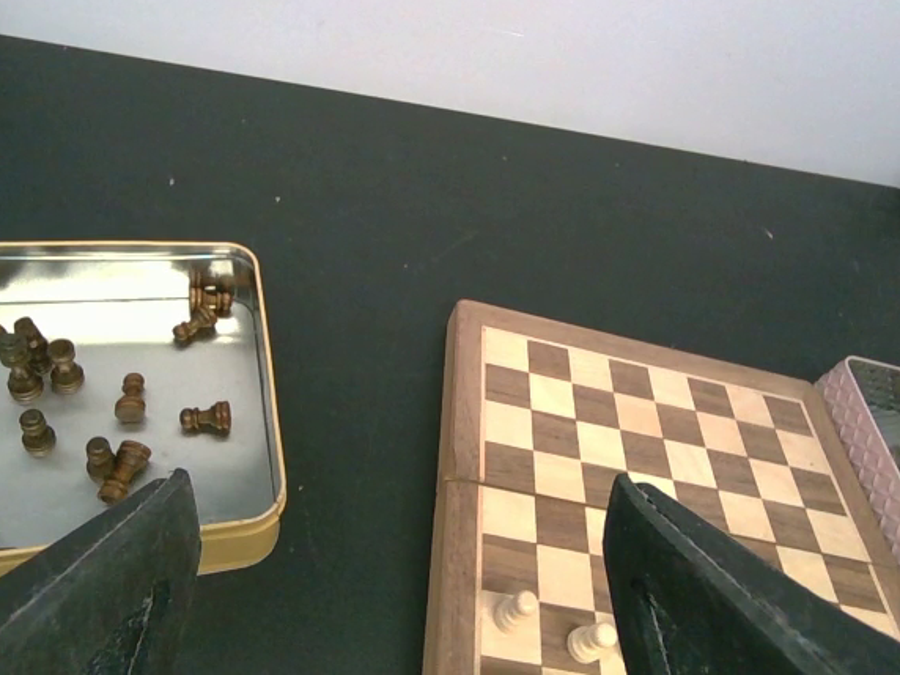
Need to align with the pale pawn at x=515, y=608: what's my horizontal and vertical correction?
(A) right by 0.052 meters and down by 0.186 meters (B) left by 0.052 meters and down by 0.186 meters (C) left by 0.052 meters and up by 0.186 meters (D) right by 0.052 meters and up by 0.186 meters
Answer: (A) right by 0.052 meters and down by 0.186 meters
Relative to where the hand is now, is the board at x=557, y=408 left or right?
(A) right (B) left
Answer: (A) right
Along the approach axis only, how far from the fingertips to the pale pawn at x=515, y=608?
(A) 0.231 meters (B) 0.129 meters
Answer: (B) 0.129 meters
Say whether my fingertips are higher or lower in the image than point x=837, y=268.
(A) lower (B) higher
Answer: (A) lower
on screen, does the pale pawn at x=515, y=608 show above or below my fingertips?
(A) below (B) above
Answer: (A) below
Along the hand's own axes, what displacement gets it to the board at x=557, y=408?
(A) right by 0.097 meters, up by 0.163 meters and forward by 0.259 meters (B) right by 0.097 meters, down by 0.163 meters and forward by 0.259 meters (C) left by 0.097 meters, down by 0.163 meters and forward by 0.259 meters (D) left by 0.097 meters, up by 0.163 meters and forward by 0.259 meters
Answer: (B) right by 0.097 meters, down by 0.163 meters and forward by 0.259 meters
